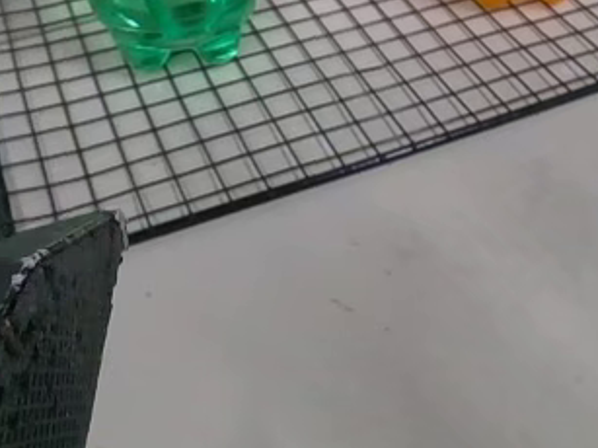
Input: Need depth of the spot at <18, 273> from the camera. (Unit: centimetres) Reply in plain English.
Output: Around 7.4 cm.
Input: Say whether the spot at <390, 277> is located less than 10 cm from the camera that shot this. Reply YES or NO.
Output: NO
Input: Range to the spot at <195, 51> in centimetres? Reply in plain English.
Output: Maybe 28.9 cm.
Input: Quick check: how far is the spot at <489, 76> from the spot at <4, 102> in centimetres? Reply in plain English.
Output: 18.1 cm or so.
